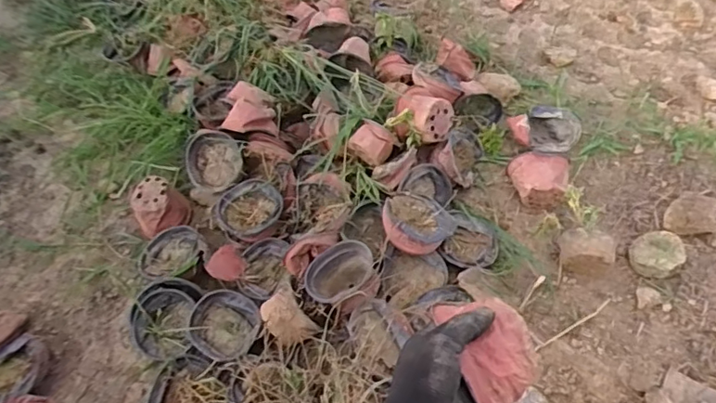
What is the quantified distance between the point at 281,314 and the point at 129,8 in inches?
40.79

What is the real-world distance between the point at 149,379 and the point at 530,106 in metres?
0.803

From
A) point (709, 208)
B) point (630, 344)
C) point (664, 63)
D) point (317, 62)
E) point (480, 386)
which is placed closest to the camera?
point (480, 386)

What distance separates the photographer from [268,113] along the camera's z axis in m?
0.909

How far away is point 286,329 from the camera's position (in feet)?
2.369

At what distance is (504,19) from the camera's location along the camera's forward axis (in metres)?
1.294

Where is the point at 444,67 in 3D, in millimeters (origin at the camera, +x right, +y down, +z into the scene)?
(166, -257, 1015)

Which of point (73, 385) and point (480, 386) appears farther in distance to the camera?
point (73, 385)

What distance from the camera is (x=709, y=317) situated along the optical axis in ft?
2.483

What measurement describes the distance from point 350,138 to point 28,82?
2.933ft

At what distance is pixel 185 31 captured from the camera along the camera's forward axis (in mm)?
1149

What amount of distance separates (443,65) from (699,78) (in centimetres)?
53.8

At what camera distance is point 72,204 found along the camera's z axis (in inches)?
40.65

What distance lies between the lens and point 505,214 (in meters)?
0.886

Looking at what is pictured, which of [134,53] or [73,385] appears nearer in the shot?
[73,385]

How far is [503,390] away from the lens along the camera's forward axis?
426 mm

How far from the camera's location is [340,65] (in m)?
1.034

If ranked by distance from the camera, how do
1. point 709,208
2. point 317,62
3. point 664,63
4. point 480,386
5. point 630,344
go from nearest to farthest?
point 480,386 → point 630,344 → point 709,208 → point 317,62 → point 664,63

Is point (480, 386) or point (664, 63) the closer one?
point (480, 386)

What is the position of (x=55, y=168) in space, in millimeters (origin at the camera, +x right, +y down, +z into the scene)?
(-622, -68, 1087)

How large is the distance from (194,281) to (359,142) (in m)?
0.350

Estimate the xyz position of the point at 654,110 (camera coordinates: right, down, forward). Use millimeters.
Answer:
(546, -167, 975)

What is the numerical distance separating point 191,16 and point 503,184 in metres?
0.751
